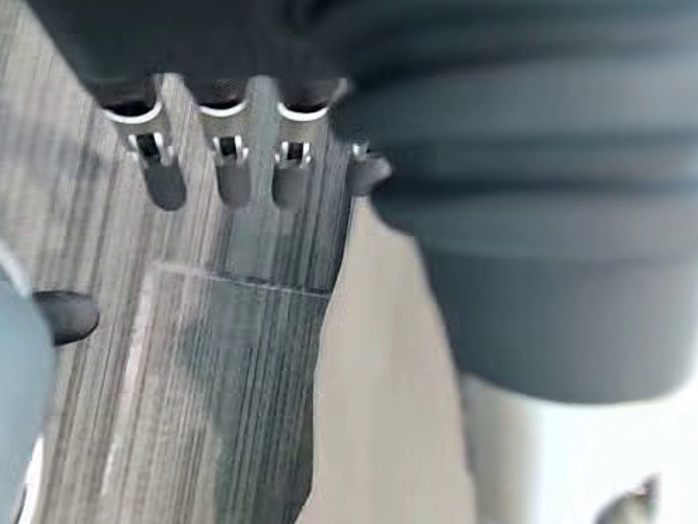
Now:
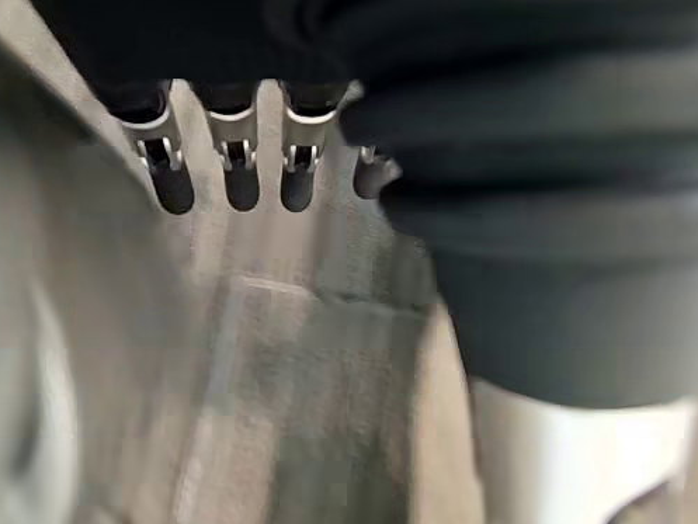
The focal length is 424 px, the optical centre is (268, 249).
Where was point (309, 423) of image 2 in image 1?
[221, 392]
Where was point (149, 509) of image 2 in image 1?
[71, 484]
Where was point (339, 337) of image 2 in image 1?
[247, 316]
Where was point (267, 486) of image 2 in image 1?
[183, 450]
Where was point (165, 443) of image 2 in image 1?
[84, 422]
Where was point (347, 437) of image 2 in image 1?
[253, 401]
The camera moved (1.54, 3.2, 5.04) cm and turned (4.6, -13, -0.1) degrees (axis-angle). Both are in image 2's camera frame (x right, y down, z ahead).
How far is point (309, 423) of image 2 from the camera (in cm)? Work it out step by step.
Match in image 1: (221, 392)
Lens distortion: small
Corrected for the turn = (221, 392) rotated by (-4.6, 13, 0.1) degrees = (317, 431)
Disparity in x = 317 - 309 = 8 px, too small to triangulate
Depth ~ 52.9 cm
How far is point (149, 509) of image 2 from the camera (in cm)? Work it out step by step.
Match in image 1: (71, 484)
Lens distortion: small
Corrected for the turn = (71, 484) rotated by (-4.6, 13, 0.1) degrees = (172, 510)
Disparity in x = 172 - 149 = 23 px
Pixels from centre = 172 - 268 = -96 px
Depth = (focal length * move right - pixels from centre * move ahead) / disparity = (424 * 1.54 - (-96) * 5.04) / 23 = (652.96 - (-483.84)) / 23 = 1136.8 / 23 = 49.4 cm
